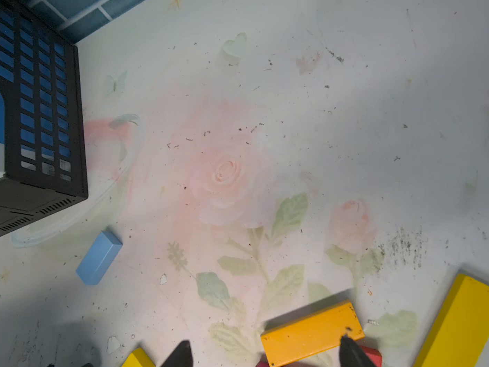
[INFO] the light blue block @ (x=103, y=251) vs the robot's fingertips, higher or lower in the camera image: higher
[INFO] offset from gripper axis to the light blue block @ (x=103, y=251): left: 20 centimetres, down: 9 centimetres
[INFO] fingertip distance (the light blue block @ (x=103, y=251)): 28 centimetres
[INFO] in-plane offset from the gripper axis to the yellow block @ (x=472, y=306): right: 16 centimetres, down: 5 centimetres
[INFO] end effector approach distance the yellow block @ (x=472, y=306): 7 centimetres
